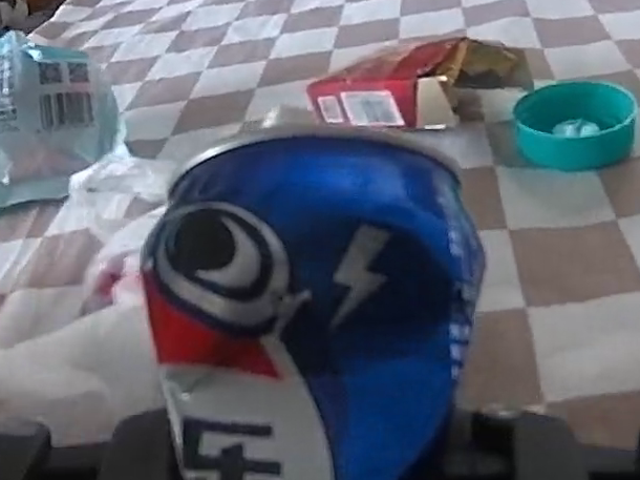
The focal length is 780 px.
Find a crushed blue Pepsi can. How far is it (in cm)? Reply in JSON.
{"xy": [312, 270], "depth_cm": 8.8}
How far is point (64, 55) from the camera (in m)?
0.367
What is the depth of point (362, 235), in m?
0.088
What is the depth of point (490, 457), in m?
0.094
